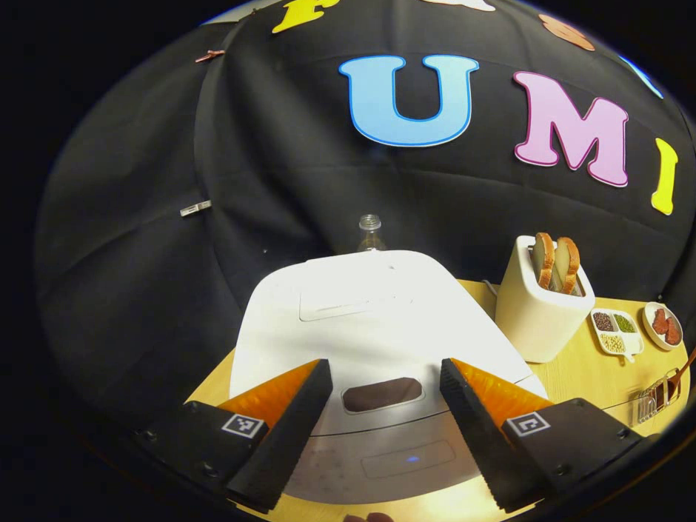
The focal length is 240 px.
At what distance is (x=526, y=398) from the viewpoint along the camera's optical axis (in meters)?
0.071

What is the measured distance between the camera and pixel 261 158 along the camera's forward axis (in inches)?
24.18

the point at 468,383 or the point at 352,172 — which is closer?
the point at 468,383

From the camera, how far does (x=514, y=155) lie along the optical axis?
1.272ft

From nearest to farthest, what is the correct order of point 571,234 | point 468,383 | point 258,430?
point 258,430
point 468,383
point 571,234

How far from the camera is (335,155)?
55.1cm

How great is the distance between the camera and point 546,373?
0.797 feet

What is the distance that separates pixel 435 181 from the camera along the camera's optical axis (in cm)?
50.1

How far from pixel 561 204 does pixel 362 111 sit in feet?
1.817

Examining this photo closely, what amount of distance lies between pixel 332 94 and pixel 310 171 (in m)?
0.249

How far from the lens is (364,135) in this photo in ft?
1.632

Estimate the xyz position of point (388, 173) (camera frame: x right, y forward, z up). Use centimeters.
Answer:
(9.2, 53.2, 24.1)

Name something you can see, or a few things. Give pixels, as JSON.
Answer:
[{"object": "cooker", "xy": [379, 329]}, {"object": "long button", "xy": [407, 459]}]

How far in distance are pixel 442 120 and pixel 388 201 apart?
269mm

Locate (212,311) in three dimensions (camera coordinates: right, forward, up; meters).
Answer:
(-0.508, 0.756, -0.202)

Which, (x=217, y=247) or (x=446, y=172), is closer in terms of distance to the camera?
(x=446, y=172)

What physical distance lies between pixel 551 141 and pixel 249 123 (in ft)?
2.635

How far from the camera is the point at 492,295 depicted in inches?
18.09
